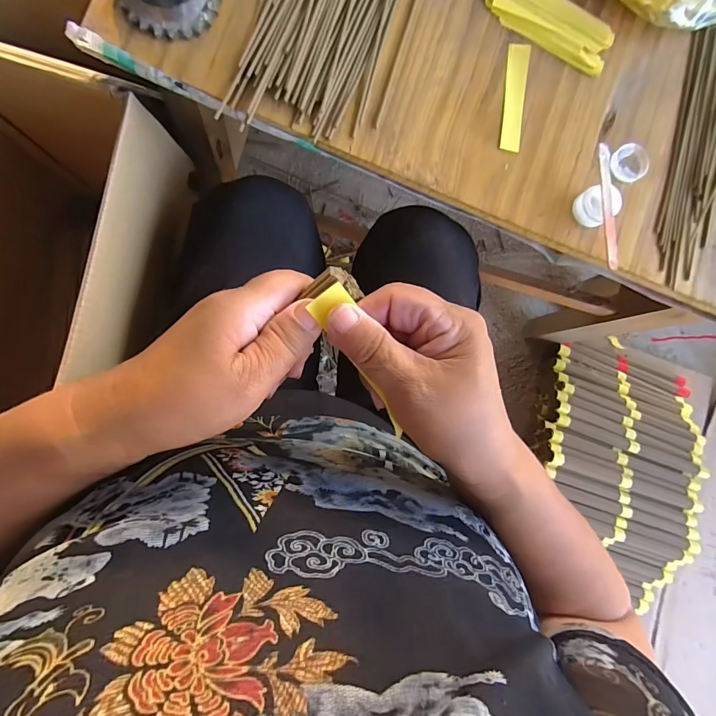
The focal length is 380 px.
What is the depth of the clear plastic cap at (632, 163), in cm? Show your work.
Opposite edges: (629, 142), (629, 183)
Actual size ≈ 4.3 cm
Size in pixels = 183 - 142 = 41 px
Depth = focal length · actual size / size in pixels = 380 · 4.3 / 41 = 39.9 cm
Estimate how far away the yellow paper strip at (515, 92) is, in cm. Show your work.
Opposite edges: (520, 43), (507, 151)
Actual size ≈ 11.2 cm
Size in pixels = √((520 - 507)² + (151 - 43)²) = 109 px
Depth = focal length · actual size / size in pixels = 380 · 11.2 / 109 = 39.0 cm
